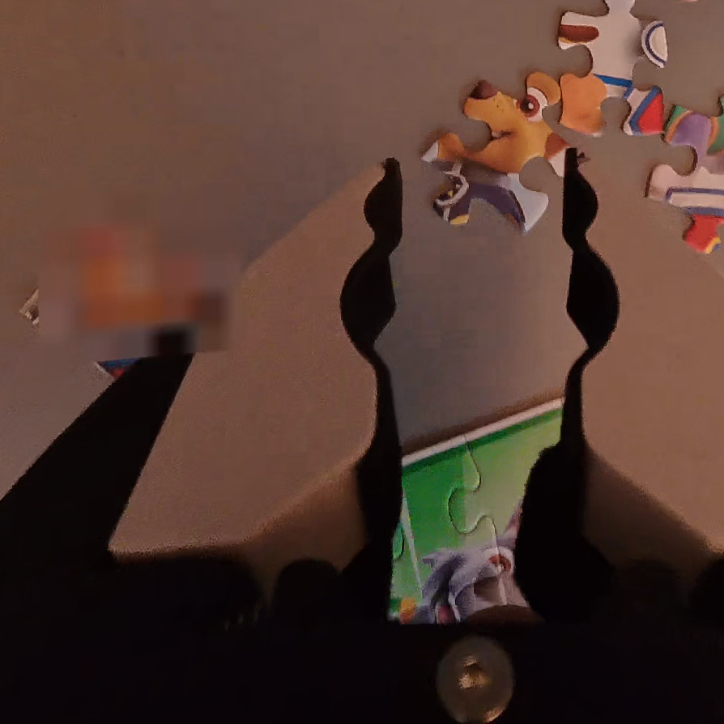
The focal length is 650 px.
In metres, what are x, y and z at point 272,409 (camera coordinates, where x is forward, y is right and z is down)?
(0.082, -0.009, 0.004)

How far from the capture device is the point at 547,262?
18.9 centimetres

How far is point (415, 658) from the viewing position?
0.06 m

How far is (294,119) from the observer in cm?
19.4

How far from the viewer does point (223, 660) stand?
0.06m

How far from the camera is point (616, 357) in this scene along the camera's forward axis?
80 mm

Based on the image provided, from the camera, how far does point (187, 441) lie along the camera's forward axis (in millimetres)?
80

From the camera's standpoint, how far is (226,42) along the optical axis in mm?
195

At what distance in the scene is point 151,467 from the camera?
0.08m

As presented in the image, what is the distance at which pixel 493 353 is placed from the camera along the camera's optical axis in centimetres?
19.2
